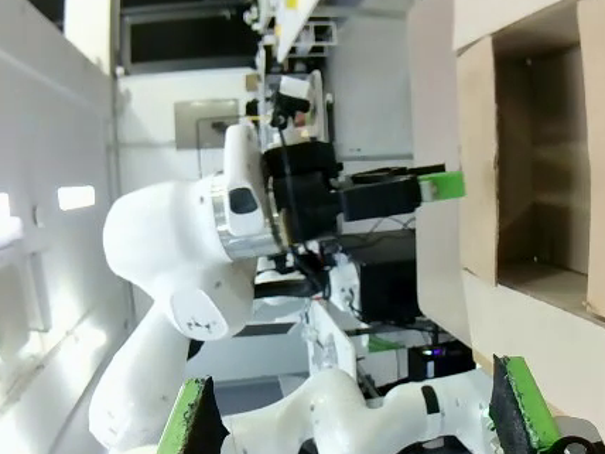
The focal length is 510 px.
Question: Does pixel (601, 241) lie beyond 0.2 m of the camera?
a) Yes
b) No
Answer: a) Yes

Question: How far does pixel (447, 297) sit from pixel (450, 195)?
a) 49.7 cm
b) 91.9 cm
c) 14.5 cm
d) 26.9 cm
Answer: a) 49.7 cm

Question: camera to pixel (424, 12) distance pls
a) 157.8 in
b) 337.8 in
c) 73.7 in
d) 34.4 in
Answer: d) 34.4 in

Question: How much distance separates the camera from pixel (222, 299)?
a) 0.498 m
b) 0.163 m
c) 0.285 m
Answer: a) 0.498 m

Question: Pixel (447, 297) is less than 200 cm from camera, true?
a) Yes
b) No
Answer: a) Yes

